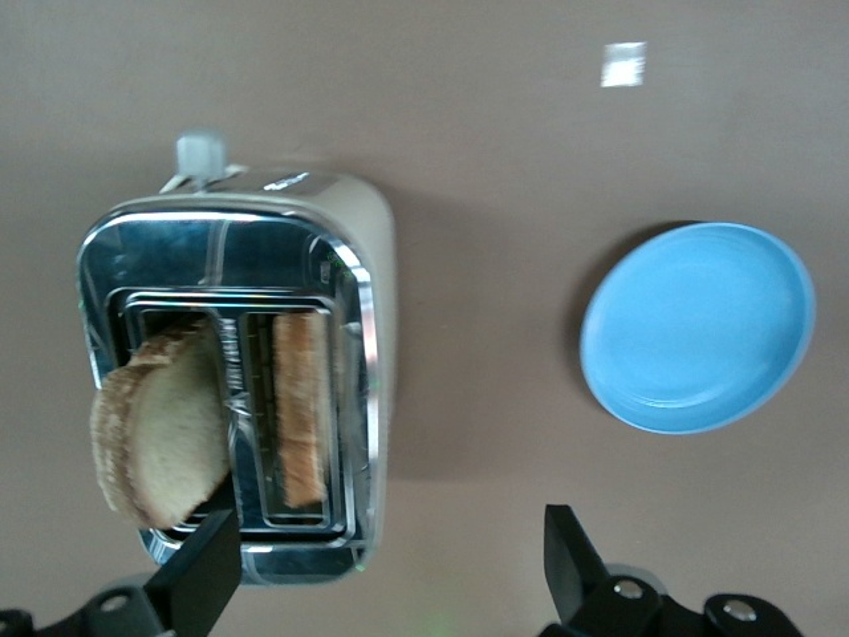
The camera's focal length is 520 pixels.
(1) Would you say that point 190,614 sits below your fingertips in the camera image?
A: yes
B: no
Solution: A
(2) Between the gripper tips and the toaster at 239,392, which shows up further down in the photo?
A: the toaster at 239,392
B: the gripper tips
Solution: B
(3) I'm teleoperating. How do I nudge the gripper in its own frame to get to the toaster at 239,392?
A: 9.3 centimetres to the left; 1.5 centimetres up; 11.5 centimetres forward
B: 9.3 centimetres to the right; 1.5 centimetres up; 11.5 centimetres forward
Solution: A
